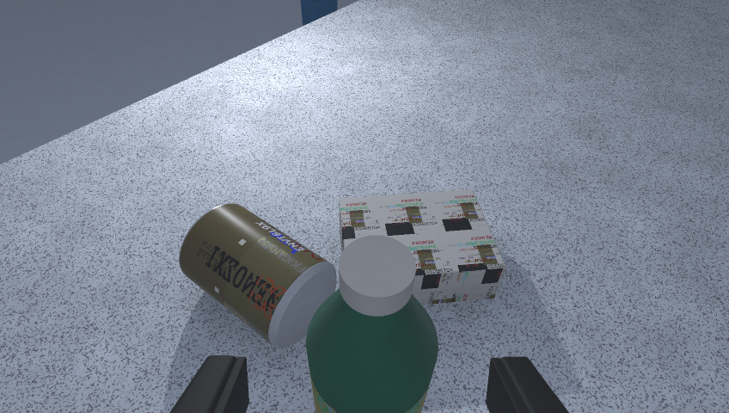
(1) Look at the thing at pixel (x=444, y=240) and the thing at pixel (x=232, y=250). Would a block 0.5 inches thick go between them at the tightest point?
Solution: no
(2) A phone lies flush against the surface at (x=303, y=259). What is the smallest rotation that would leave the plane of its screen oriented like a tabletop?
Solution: 22 deg
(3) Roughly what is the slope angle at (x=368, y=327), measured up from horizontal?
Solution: 64 deg
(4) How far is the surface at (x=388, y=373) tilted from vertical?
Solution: 26 deg
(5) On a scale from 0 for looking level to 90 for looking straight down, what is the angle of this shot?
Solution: 45 deg
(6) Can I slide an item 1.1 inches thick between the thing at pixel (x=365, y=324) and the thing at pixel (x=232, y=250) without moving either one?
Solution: yes
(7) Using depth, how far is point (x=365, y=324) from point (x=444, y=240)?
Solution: 8.1 inches
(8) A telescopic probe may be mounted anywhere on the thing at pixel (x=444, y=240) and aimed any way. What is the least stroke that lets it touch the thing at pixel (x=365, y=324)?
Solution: 2.5 inches
